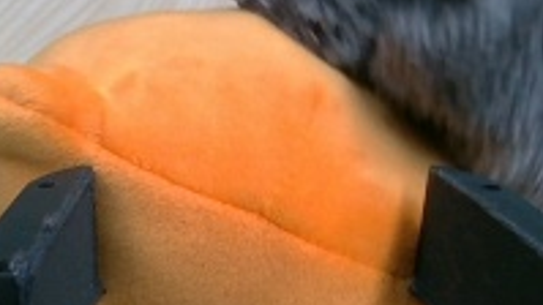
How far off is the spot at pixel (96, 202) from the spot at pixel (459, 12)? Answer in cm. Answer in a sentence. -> It's about 8.3cm.
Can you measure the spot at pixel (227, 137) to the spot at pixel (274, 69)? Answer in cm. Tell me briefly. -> Roughly 1.7cm.
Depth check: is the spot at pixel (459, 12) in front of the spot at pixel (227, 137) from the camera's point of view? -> no
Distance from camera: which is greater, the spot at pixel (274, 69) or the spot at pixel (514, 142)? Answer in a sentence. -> I'd go with the spot at pixel (514, 142).
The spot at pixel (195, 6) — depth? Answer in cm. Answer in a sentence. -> The camera is 35.6cm from the spot at pixel (195, 6).
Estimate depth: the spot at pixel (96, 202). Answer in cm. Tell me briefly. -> Close to 9.6cm.
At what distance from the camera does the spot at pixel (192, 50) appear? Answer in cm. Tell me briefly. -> Maybe 10.7cm.
